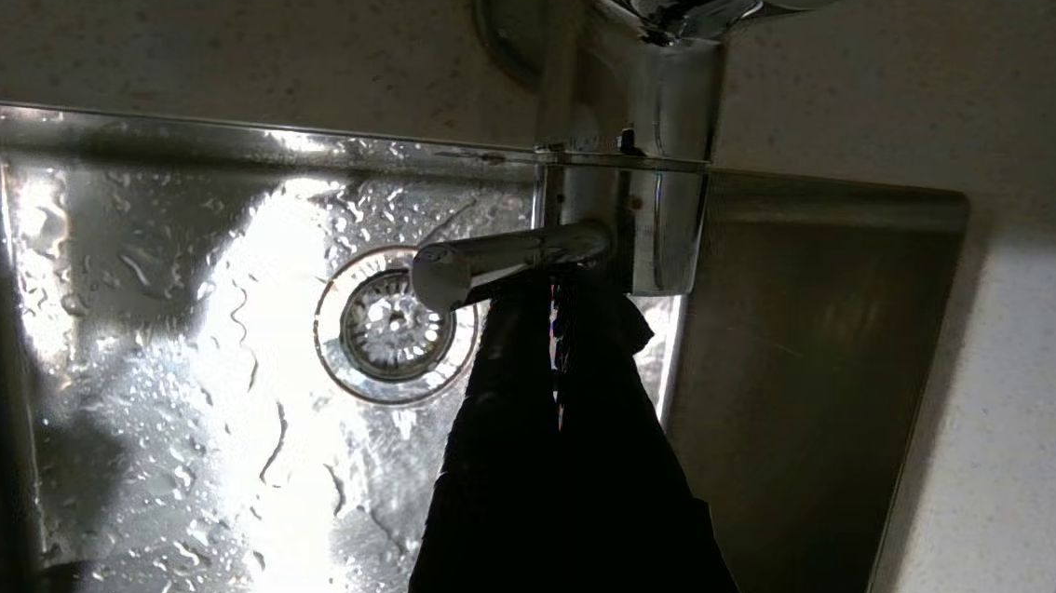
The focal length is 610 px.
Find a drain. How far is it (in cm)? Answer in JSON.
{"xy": [395, 346], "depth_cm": 43.2}
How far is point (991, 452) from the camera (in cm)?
34.6
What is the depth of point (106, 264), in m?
0.360
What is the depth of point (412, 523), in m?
0.480
